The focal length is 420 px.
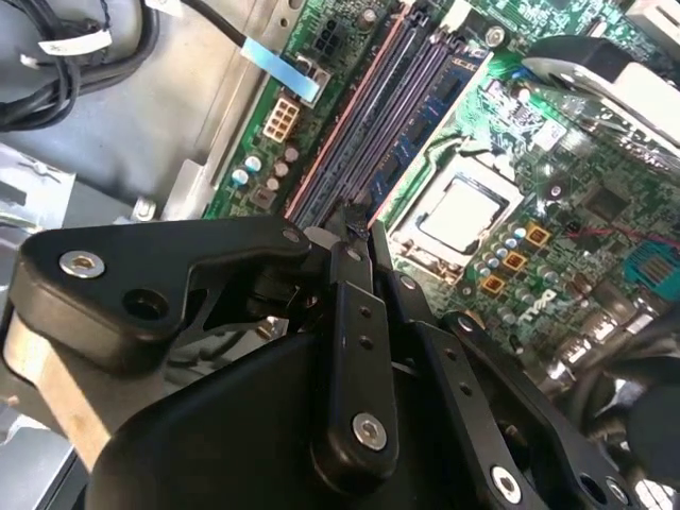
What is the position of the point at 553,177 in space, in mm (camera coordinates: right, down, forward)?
(113, -40, 220)

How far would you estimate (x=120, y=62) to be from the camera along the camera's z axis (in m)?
0.20

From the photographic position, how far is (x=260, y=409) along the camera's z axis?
6.6cm

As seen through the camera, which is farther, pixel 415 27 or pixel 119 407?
pixel 415 27

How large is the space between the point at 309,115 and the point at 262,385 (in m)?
0.15

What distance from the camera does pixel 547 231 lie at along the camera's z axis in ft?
0.75

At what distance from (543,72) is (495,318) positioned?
0.15 metres

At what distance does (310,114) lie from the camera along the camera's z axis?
198 millimetres

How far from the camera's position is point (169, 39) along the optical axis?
202mm

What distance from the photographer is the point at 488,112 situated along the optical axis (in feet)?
0.67

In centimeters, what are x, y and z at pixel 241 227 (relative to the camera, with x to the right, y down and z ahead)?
(-2.4, -0.6, 10.3)

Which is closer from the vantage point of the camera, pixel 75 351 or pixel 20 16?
pixel 75 351

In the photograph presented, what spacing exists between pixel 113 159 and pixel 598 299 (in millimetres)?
296

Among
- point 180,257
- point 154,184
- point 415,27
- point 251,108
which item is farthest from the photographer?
point 154,184

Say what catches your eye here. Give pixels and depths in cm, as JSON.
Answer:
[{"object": "ram", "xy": [419, 131], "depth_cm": 15.7}]

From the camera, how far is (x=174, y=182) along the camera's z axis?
0.23 meters

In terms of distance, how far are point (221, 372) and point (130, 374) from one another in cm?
1.4

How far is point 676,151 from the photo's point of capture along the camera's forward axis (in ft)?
0.46
